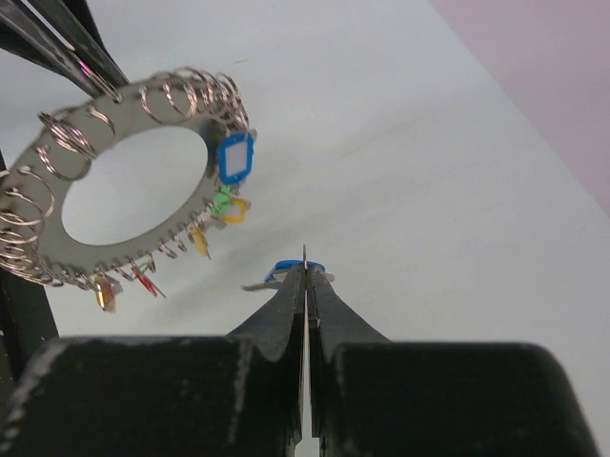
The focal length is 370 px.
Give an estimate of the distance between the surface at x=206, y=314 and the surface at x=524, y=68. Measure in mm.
573
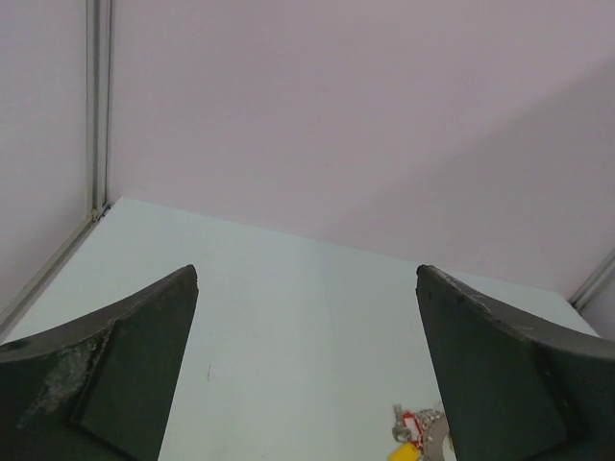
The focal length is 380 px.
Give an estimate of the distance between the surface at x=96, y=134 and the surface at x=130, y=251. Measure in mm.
237
